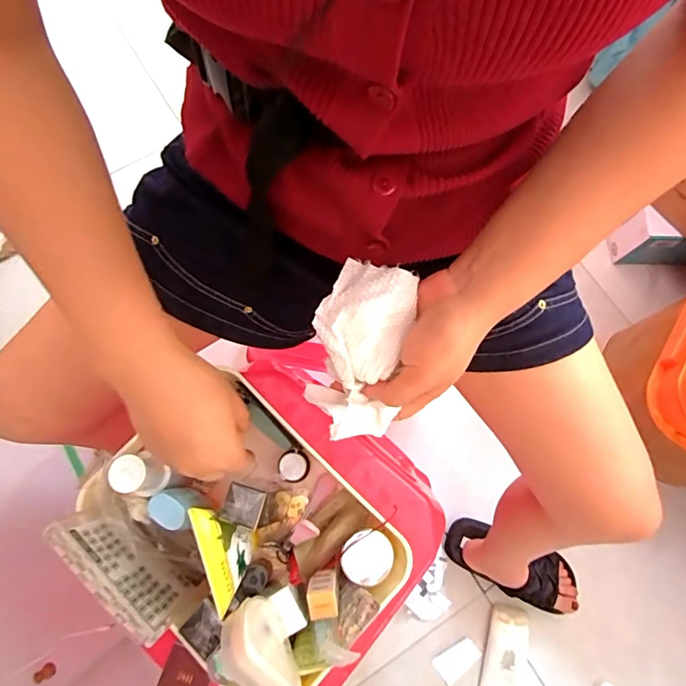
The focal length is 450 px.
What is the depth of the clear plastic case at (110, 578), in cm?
34.4
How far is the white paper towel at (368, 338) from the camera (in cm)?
32.4
